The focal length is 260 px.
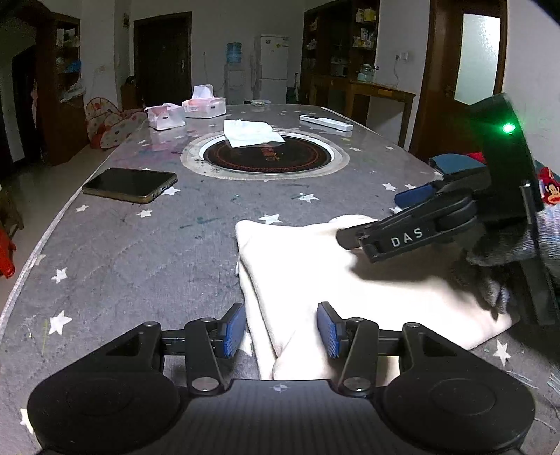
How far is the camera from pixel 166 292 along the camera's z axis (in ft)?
0.627

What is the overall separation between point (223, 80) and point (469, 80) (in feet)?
12.773

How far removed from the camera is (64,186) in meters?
1.824

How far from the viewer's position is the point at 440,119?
1.971m

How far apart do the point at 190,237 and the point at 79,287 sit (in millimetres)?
124

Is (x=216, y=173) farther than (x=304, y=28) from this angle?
No

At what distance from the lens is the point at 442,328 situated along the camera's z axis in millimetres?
154

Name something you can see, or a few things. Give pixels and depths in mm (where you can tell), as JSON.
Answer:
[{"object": "grey knitted glove", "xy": [508, 252]}, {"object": "round inset hob", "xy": [266, 158], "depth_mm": 437}, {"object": "grey star-patterned table", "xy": [147, 245], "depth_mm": 233}, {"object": "white cloth", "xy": [252, 133], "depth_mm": 541}, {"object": "white power strip", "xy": [326, 123], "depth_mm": 648}, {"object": "phone", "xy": [130, 184], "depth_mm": 319}]

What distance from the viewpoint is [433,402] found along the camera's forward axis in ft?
0.152

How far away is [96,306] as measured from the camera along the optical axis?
0.558 ft

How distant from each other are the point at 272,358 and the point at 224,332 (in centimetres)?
5.3

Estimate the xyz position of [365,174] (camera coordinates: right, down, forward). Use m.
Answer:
(0.137, -0.117, 0.399)

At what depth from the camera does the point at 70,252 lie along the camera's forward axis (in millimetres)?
217

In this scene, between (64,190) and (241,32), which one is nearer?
(64,190)

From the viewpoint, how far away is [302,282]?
179mm

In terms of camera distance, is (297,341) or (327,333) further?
(297,341)

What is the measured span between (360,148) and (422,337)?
51.4cm

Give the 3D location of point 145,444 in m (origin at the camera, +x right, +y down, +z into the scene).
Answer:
(-0.027, 0.040, 0.035)
